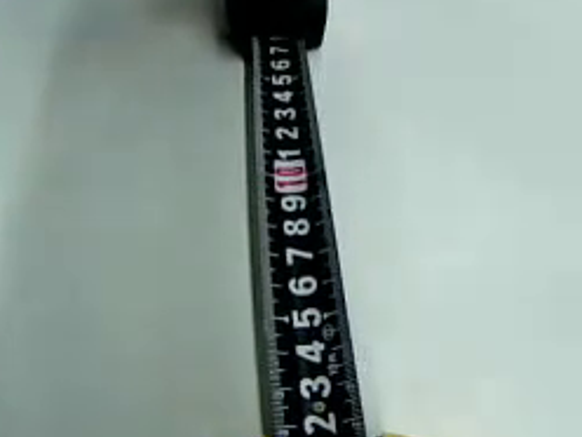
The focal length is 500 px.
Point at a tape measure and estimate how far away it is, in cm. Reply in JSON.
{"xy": [313, 407], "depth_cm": 11.9}
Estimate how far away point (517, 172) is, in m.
0.181
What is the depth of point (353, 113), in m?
0.197
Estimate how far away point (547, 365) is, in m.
0.139
